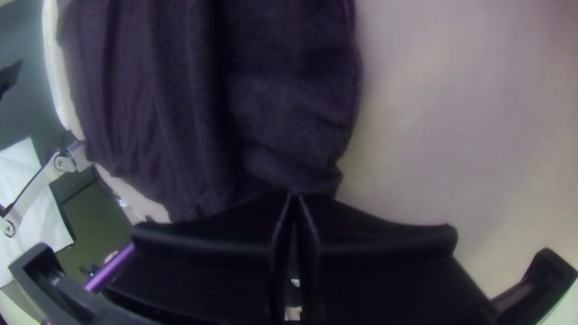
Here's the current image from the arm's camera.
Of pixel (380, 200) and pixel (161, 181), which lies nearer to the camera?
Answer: Pixel (380, 200).
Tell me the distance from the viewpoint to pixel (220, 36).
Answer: 9.6 cm.
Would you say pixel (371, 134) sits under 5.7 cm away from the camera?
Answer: Nope.
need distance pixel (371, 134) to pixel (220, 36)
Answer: 8.6 cm.
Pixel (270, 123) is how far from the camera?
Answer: 10.3 cm.
